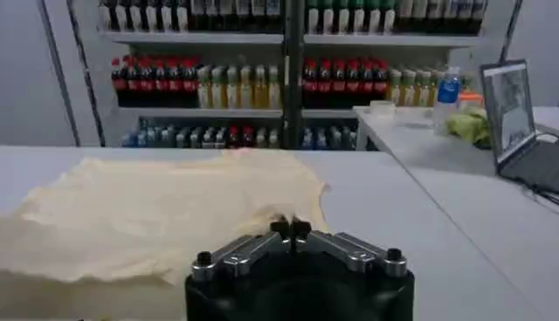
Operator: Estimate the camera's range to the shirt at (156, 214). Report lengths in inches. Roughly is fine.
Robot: Close to 20 in.
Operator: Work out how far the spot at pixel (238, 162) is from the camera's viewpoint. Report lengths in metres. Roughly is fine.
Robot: Looks like 0.71 m.
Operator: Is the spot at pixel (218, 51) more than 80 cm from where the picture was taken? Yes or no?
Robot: Yes
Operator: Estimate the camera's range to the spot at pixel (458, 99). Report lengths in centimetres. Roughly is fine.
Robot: Looks like 97 cm.
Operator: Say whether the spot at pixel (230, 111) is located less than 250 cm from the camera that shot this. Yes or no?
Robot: Yes
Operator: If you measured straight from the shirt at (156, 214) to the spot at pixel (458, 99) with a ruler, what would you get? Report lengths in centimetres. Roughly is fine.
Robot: About 99 cm apart.
